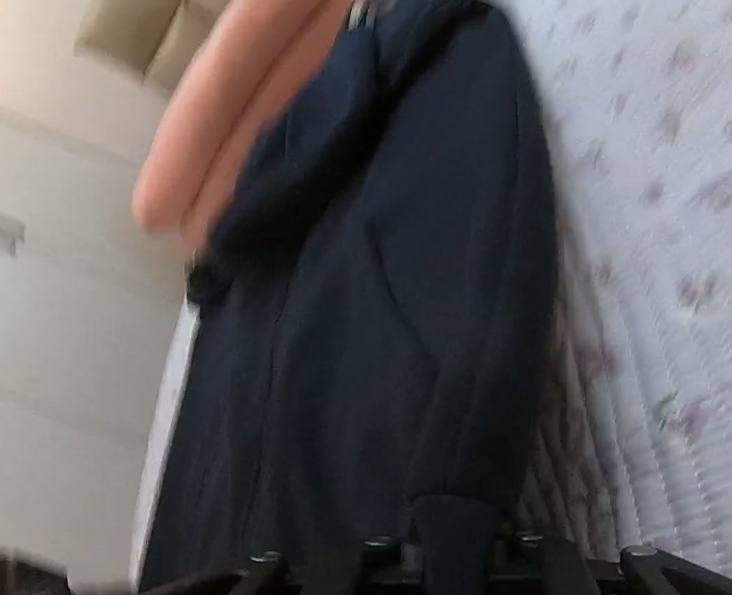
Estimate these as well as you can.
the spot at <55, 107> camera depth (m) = 1.5
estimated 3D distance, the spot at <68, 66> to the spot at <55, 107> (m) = 0.2
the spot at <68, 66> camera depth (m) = 1.4
